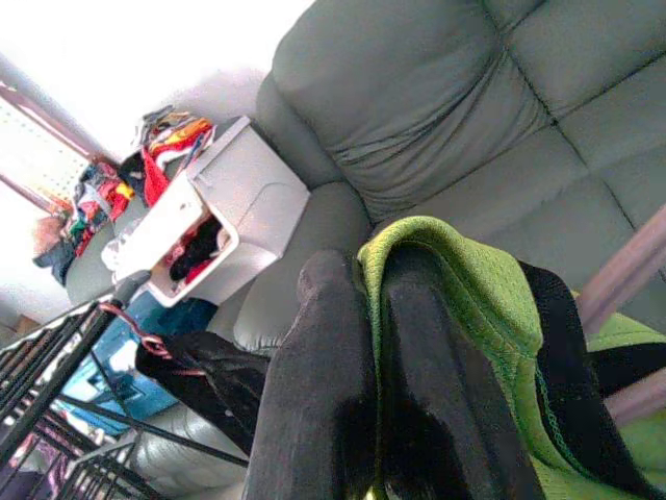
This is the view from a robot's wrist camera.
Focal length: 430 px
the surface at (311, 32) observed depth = 1.00 m
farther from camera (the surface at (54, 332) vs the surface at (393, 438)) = the surface at (54, 332)
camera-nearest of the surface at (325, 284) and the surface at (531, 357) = the surface at (325, 284)
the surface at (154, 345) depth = 0.61 m
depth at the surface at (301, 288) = 0.08 m
